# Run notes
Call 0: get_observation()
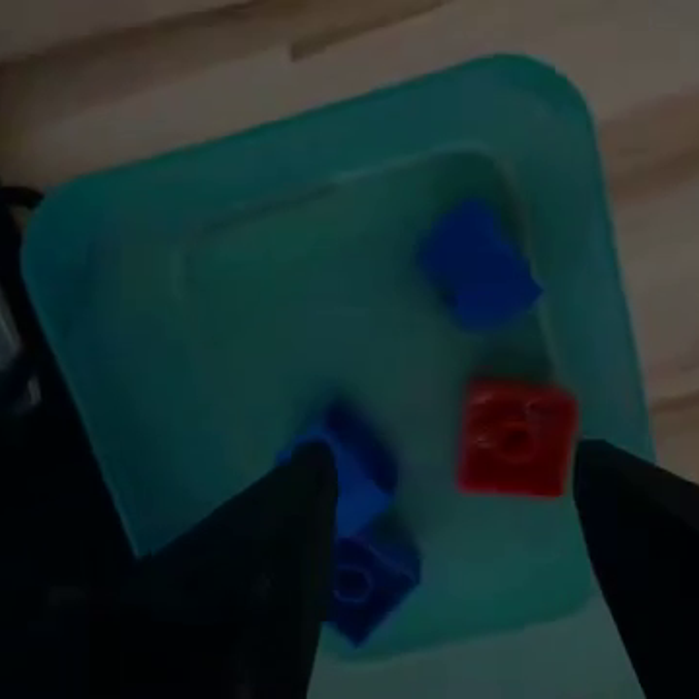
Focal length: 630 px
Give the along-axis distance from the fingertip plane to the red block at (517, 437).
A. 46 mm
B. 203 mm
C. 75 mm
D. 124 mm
C.
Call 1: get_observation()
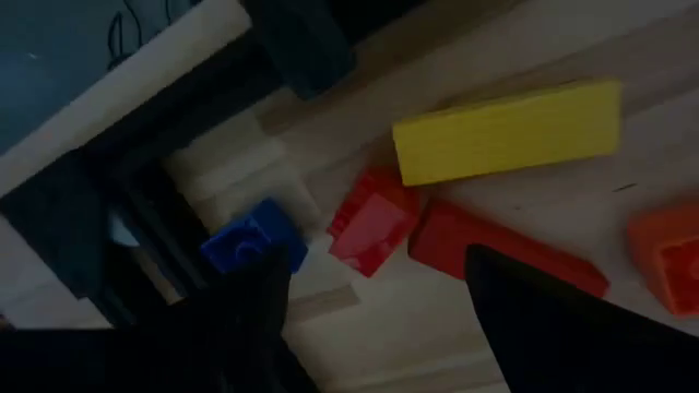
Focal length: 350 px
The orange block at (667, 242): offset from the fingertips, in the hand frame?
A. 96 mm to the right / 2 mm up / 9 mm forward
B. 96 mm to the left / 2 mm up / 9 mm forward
A.
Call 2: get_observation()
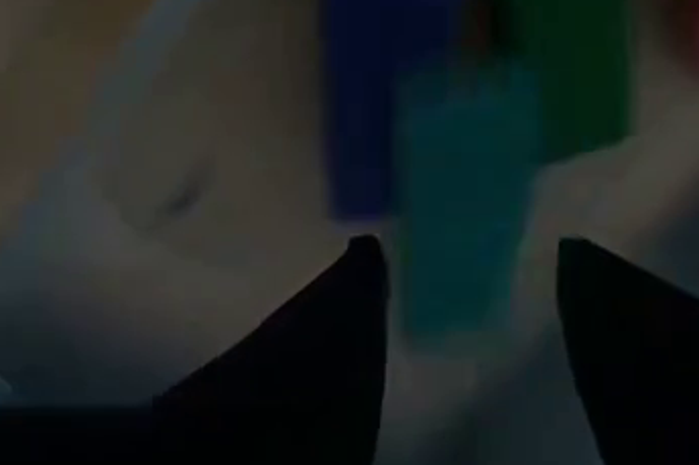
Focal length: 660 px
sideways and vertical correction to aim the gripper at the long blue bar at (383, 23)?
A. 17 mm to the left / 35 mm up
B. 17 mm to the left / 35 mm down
A.
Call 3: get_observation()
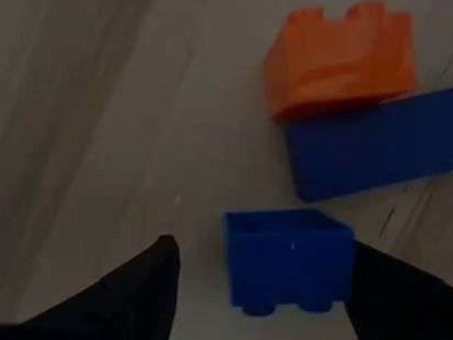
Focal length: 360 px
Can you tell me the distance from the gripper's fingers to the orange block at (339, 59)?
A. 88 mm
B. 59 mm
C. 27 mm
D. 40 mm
B.
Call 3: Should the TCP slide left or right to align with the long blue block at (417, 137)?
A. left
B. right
B.
